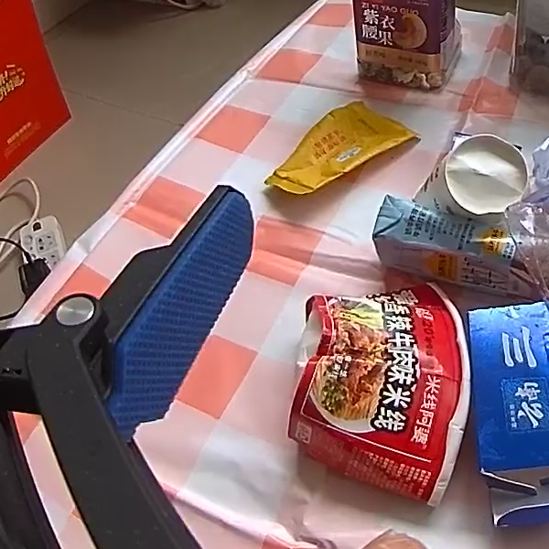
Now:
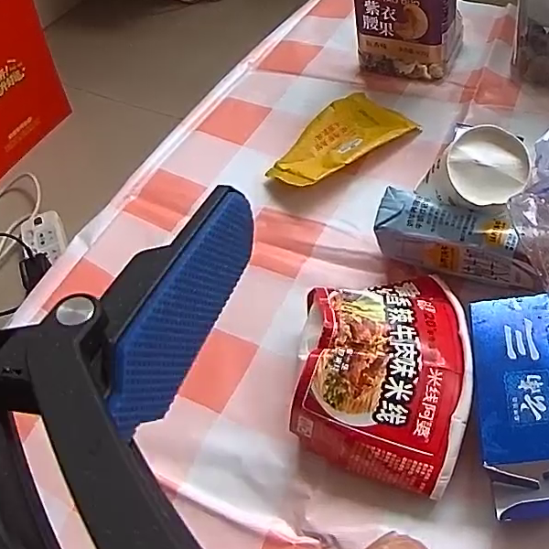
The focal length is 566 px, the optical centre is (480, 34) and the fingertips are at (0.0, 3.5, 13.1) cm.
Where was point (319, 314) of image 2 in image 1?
[318, 321]
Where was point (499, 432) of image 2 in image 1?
[496, 439]
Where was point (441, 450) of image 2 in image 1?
[439, 457]
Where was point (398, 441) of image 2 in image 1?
[396, 447]
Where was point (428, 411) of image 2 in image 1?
[426, 417]
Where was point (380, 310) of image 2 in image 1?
[378, 317]
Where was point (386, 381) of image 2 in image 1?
[384, 388]
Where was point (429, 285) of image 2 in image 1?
[427, 293]
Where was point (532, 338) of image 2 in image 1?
[530, 345]
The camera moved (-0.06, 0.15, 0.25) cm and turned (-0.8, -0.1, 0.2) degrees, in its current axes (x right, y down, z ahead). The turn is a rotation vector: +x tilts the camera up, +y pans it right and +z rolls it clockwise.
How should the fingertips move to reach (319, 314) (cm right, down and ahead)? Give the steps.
Same point in image 1: (318, 321)
Lens distortion: too large to triangulate
Depth by eye ≈ 26.6 cm
Right of the camera ≈ -8.5 cm
Down from the camera ≈ 14.9 cm
Offset = (right, down, depth) - fingertips = (-8.5, 14.9, 26.6) - (0.0, 3.5, 13.1) = (-8.5, 11.4, 13.5) cm
Between the fingers? no
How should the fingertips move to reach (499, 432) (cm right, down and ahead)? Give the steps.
Same point in image 1: (496, 439)
Lens distortion: too large to triangulate
Depth by eye ≈ 22.9 cm
Right of the camera ≈ 0.9 cm
Down from the camera ≈ 19.7 cm
Offset = (right, down, depth) - fingertips = (0.9, 19.7, 22.9) - (0.0, 3.5, 13.1) = (0.9, 16.2, 9.8) cm
Between the fingers? no
